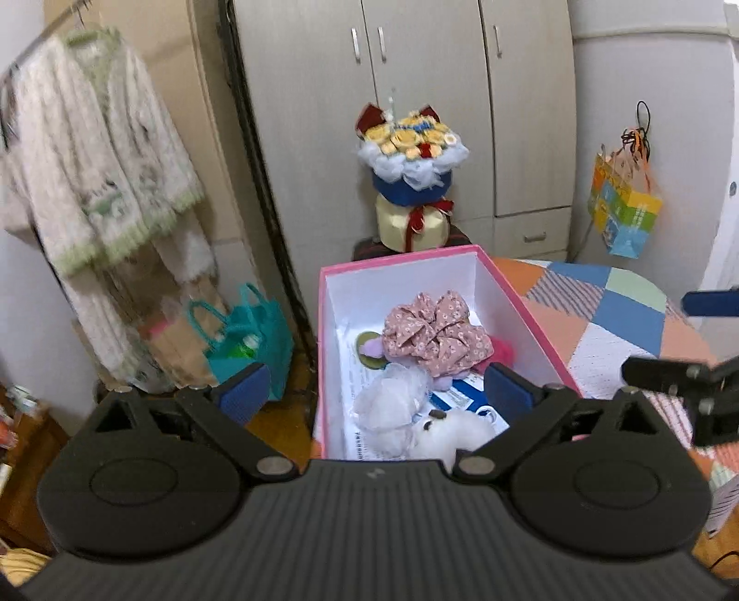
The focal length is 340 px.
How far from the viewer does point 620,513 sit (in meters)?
0.038

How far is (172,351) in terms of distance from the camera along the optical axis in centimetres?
93.4

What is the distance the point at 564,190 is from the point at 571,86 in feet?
1.277

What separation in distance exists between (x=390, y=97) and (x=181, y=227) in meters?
0.775

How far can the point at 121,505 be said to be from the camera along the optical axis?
0.128ft

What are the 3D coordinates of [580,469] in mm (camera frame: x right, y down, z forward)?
(41, 36, 52)

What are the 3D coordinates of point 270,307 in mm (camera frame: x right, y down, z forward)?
(-328, 71, 1071)

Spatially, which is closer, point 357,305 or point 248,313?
point 357,305

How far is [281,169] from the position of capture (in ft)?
3.123

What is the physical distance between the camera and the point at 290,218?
103.7 cm

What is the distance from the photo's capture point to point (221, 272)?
1.231 m

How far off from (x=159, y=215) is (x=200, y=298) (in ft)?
1.060

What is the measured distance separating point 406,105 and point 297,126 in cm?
31.8

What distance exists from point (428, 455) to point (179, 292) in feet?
3.444

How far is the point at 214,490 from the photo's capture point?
0.049 m

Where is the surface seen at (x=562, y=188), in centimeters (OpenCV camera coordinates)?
(68.8, -35.3, 108.7)

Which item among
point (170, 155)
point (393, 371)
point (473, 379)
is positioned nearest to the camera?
point (393, 371)

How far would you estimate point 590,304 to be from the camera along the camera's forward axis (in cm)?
46.5

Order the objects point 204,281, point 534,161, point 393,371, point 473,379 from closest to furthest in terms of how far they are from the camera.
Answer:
point 393,371 < point 473,379 < point 534,161 < point 204,281

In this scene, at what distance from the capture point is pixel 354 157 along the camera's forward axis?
963 mm

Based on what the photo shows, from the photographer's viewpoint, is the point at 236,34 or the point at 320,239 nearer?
the point at 236,34

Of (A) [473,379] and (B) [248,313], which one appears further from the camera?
(B) [248,313]

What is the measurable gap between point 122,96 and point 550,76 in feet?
4.265
